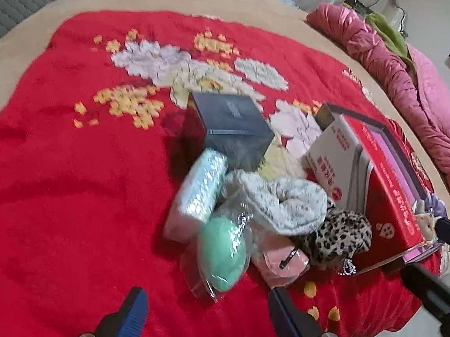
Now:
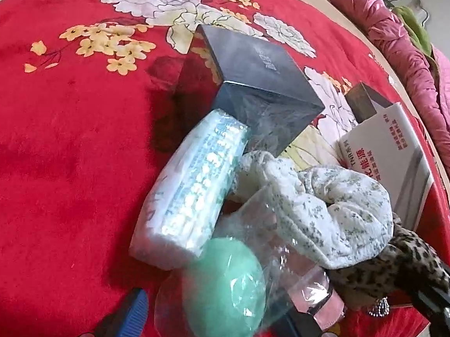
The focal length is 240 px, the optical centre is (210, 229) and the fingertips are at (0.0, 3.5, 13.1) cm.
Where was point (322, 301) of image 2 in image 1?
[290, 256]
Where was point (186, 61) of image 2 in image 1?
[186, 115]
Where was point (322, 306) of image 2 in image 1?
[289, 259]
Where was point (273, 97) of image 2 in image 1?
[240, 136]
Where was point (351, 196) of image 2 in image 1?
[297, 196]
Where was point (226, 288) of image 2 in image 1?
[221, 241]
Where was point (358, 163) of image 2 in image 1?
[319, 168]
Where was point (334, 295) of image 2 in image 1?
[300, 254]
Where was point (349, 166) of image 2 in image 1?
[313, 172]
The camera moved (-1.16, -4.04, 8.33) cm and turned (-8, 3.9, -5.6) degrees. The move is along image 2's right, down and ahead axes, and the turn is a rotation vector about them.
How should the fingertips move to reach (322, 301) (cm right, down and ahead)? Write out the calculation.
Match in image 1: (290, 256)
Lens distortion: too large to triangulate
Estimated depth ≈ 12.6 cm
Right of the camera ≈ 6.7 cm
Down from the camera ≈ 4.3 cm
From the fingertips = (right, down, depth) - fingertips = (6.7, 4.3, 12.6) - (0.0, 3.5, 13.1) = (6.7, 0.8, -0.5) cm
Is that point where the fingertips would close? no
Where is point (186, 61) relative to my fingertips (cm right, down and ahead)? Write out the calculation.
Match in image 1: (186, 115)
Lens distortion: too large to triangulate
Estimated depth ≈ 14.1 cm
Right of the camera ≈ -1.7 cm
Down from the camera ≈ -12.1 cm
From the fingertips = (right, down, depth) - fingertips = (-1.7, -12.1, 14.1) - (0.0, 3.5, 13.1) = (-1.7, -15.6, 1.0) cm
Is that point where the fingertips would close? no
